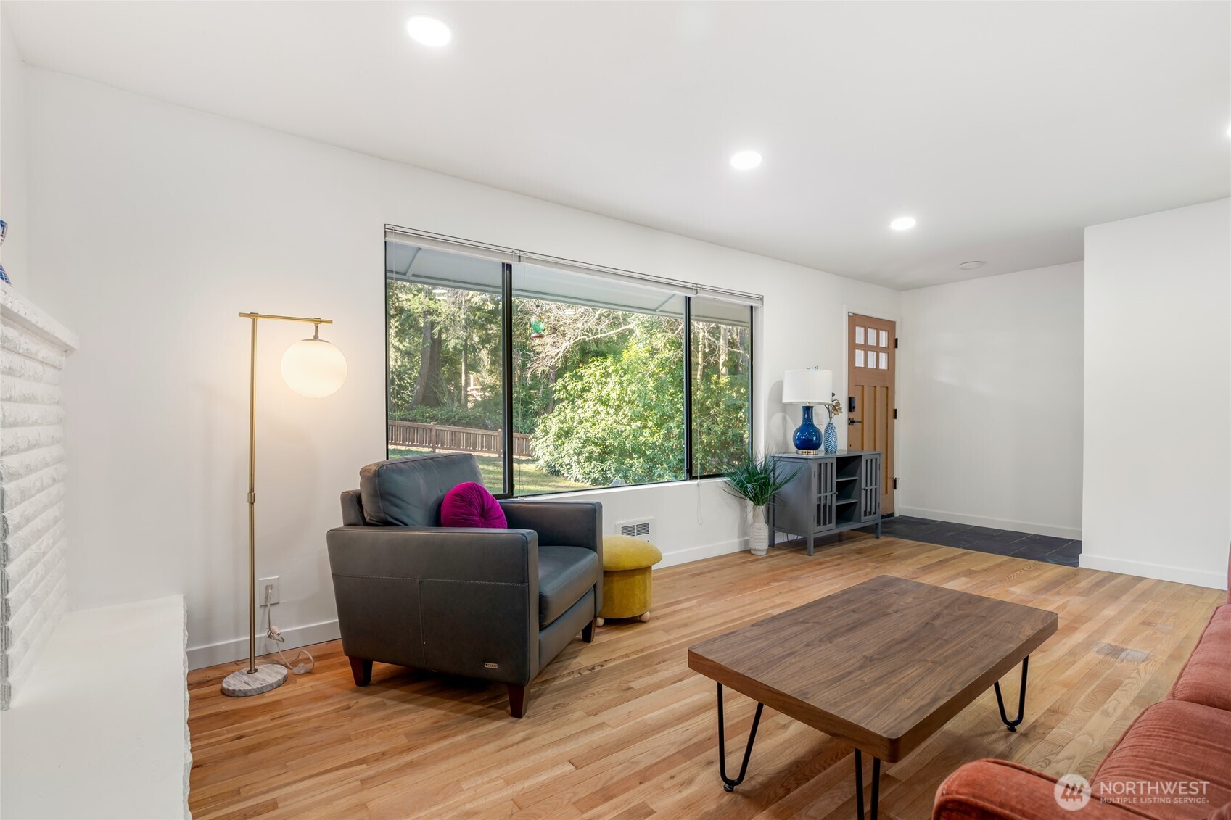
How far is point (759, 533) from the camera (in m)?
4.621
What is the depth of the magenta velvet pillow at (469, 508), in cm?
248.4
